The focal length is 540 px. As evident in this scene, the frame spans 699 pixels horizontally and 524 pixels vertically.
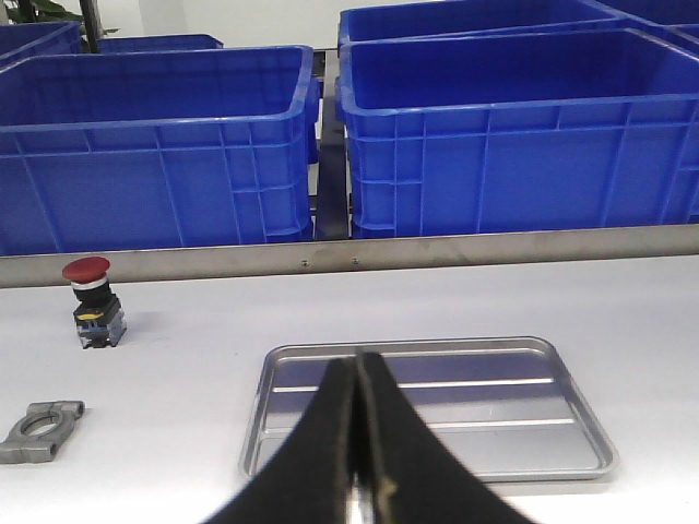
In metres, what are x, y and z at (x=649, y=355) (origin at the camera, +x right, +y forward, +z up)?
(0.246, 0.440, -0.086)

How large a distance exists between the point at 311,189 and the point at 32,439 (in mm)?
454

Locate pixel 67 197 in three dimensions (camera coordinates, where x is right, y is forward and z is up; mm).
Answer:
(-295, 574, 56)

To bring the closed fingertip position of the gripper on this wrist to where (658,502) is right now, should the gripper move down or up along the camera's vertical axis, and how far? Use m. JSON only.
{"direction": "down", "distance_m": 0.114}

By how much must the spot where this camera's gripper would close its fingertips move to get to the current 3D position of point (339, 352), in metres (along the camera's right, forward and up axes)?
(-0.009, 0.338, -0.055)

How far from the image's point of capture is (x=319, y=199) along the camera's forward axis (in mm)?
694

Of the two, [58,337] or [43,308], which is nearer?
[58,337]

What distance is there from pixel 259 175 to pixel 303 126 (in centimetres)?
6.9

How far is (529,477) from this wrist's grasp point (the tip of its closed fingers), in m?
0.259

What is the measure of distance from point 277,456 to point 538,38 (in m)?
0.838

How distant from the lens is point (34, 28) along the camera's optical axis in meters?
1.059

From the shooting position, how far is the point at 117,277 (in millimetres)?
615

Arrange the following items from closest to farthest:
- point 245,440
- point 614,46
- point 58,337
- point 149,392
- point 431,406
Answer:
point 245,440 → point 431,406 → point 149,392 → point 58,337 → point 614,46

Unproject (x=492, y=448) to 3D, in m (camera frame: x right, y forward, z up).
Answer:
(0.095, 0.355, -0.130)

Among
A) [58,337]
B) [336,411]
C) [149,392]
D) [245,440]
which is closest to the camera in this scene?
[336,411]

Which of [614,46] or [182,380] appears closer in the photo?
[182,380]

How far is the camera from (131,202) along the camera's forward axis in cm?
57.9

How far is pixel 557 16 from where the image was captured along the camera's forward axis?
102.3cm

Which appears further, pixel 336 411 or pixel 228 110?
pixel 228 110

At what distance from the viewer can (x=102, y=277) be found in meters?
0.472

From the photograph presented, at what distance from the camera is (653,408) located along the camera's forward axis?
1.259 ft

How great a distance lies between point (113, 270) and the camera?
0.612m

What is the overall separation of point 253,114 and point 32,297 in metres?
0.410

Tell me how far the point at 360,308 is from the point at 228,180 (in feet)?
0.633

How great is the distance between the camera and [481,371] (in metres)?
0.427

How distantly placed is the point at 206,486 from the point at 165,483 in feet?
0.091

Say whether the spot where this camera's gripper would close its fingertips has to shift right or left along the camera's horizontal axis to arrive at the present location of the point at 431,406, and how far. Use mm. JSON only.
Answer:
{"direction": "right", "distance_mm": 59}
